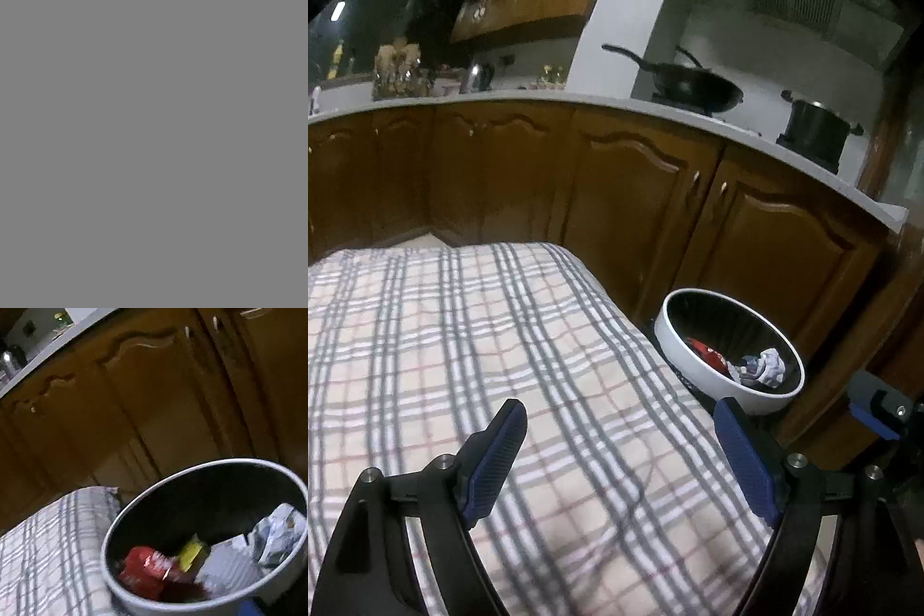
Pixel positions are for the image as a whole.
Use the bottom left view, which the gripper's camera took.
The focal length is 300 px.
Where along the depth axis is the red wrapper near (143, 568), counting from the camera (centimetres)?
24.8
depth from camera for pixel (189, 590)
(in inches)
9.5
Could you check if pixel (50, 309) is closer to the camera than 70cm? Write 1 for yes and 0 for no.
0
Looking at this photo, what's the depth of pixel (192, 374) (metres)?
0.702
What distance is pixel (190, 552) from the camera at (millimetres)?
351
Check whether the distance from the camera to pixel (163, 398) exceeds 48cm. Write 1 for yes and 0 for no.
1
